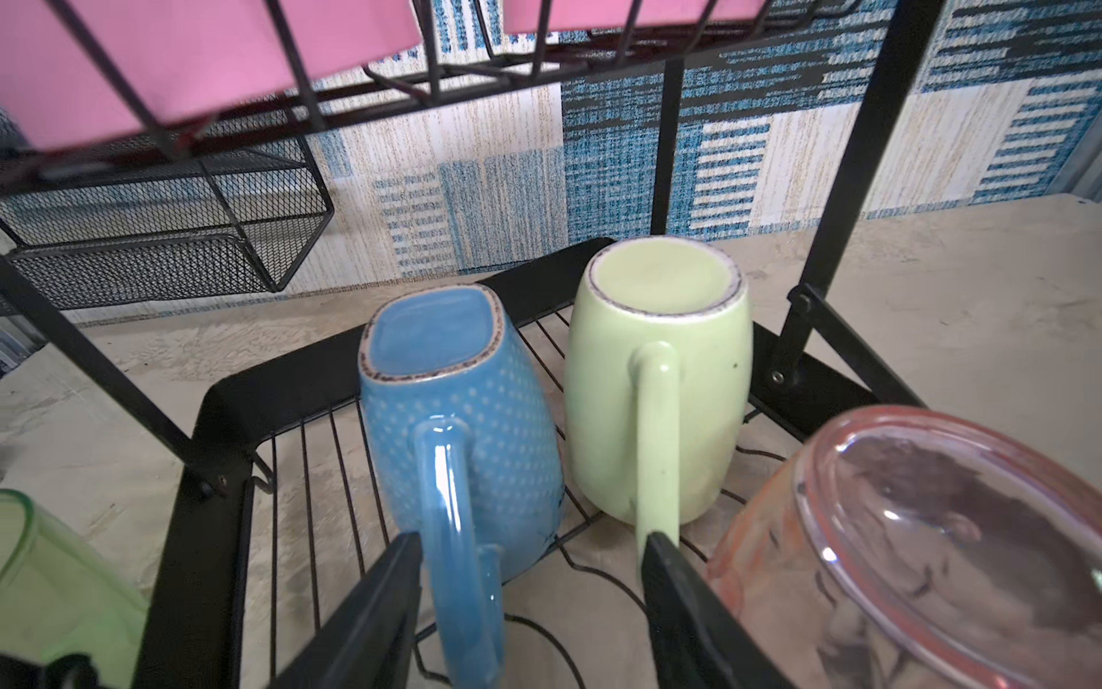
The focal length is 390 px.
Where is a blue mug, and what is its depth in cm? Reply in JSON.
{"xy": [458, 405], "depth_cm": 11.9}
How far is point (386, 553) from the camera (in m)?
0.081
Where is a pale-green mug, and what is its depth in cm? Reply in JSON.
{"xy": [655, 380], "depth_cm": 12.9}
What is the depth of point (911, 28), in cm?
11.8
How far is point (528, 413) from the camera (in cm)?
14.2
